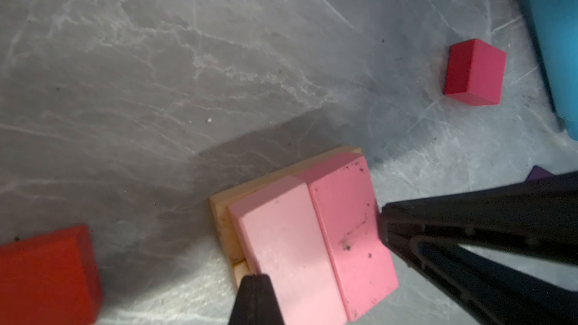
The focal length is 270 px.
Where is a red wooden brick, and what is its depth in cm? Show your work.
Position in the image: (477, 59)
Edges: (448, 68), (503, 76)
Apparent size = √((503 - 448)² + (76 - 68)²) = 56 px
Physical size ≈ 3.3 cm
Depth = focal length · physical size / apparent size = 270 · 3.3 / 56 = 15.9 cm
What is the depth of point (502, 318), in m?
0.086
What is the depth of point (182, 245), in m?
0.116
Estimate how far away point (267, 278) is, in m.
0.090
